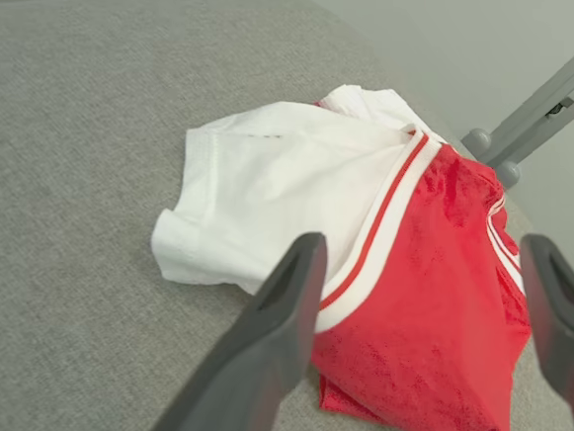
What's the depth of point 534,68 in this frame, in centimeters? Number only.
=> 57.6
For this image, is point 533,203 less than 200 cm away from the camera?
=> yes
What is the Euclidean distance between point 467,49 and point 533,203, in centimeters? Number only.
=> 24.4
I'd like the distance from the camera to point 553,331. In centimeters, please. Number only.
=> 6.9
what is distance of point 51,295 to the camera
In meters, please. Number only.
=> 0.193
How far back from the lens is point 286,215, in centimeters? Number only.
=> 19.3
